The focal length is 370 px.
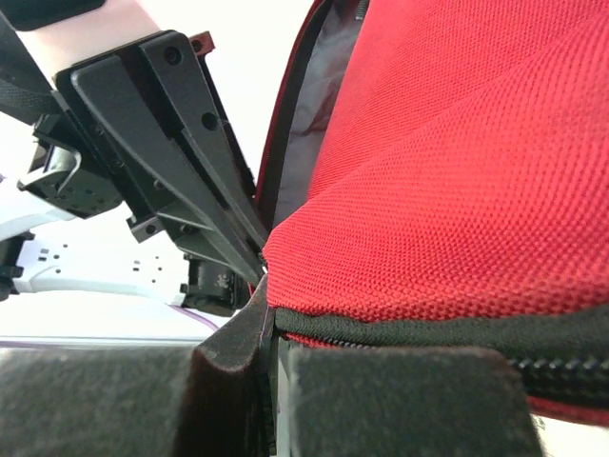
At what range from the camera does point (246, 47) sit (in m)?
0.752

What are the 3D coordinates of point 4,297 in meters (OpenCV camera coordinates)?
(-0.359, 0.078, 0.436)

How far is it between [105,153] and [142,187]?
0.023m

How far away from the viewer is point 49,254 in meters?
0.445

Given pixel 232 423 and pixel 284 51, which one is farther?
pixel 284 51

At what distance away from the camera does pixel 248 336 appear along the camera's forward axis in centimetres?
8.3

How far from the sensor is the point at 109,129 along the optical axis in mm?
154

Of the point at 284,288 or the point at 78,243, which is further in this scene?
the point at 78,243

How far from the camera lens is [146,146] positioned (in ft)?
0.524

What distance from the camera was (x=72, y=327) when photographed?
27.91 inches

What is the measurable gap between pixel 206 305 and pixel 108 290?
0.126 m

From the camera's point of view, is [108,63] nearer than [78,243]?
Yes

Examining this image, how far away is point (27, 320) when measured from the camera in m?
0.680

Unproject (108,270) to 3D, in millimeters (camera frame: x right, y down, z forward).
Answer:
(-252, 50, 469)

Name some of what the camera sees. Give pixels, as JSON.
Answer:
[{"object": "red fabric", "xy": [457, 190]}]

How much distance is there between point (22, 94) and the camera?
21.1cm

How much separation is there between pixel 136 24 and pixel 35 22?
0.037 metres
